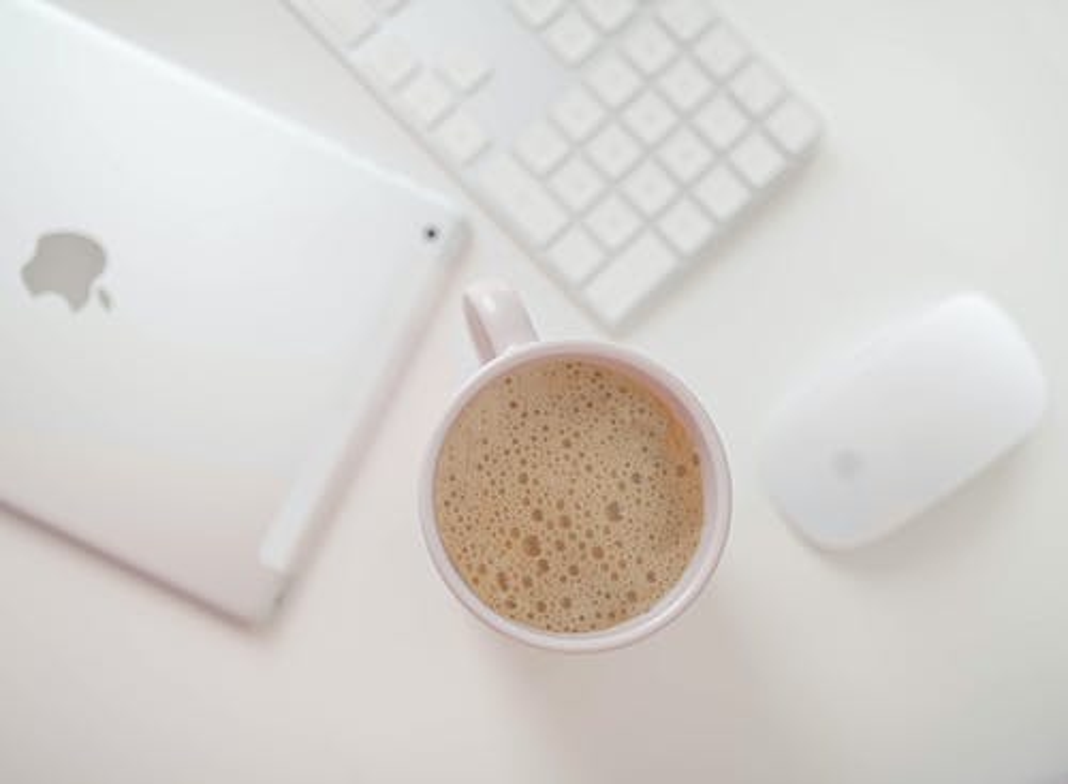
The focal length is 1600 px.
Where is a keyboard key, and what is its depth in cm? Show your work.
Position in the image: (631, 278)
Endpoints: (597, 310), (667, 246)
Size in the image = √((667 − 597)² + (310 − 246)²) = 95 px
True size ≈ 3.4 cm
Depth = focal length × true size ÷ size in the image = 1600 × 3.4 ÷ 95 = 57.3 cm
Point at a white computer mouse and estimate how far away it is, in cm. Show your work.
Position in the image: (902, 421)
Endpoints: (776, 505), (1024, 340)
Size in the image = √((1024 − 776)² + (505 − 340)²) = 298 px
True size ≈ 10.7 cm
Depth = focal length × true size ÷ size in the image = 1600 × 10.7 ÷ 298 = 57.4 cm
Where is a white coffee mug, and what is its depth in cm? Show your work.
Position in the image: (517, 351)
Endpoints: (483, 283), (663, 624)
Size in the image = √((663 − 483)² + (624 − 283)²) = 386 px
True size ≈ 12.3 cm
Depth = focal length × true size ÷ size in the image = 1600 × 12.3 ÷ 386 = 51.0 cm
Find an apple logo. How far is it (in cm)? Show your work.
Position in the image: (67, 268)
Endpoints: (30, 259), (110, 298)
Size in the image = √((110 − 30)² + (298 − 259)²) = 89 px
True size ≈ 3.1 cm
Depth = focal length × true size ÷ size in the image = 1600 × 3.1 ÷ 89 = 55.7 cm
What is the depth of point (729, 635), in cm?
58.5
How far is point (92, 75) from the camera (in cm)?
57.4
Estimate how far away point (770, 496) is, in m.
0.585
